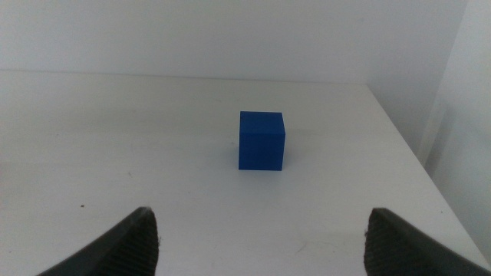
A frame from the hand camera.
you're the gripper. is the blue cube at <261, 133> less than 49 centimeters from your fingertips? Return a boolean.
true
